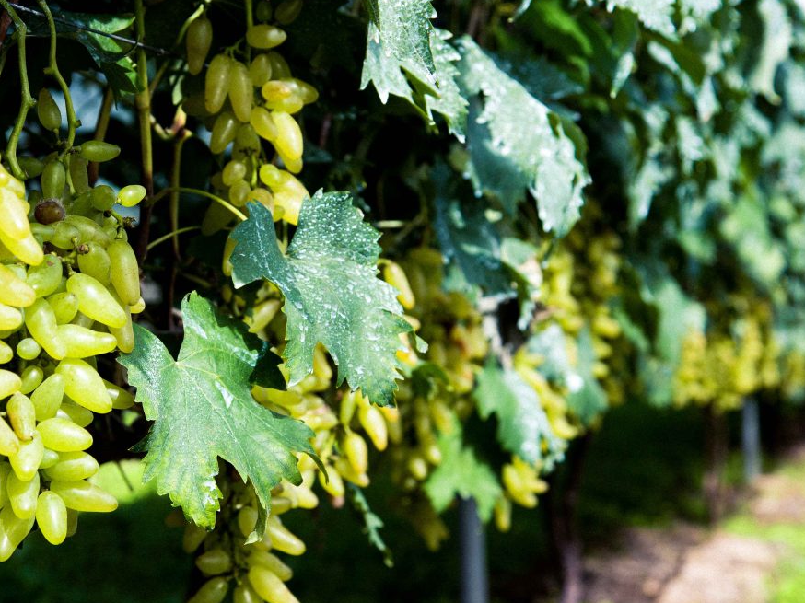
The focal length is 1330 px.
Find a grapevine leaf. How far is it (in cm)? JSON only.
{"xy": [211, 414], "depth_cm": 76.0}
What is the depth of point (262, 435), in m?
0.768
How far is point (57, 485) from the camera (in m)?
0.711
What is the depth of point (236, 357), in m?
0.796
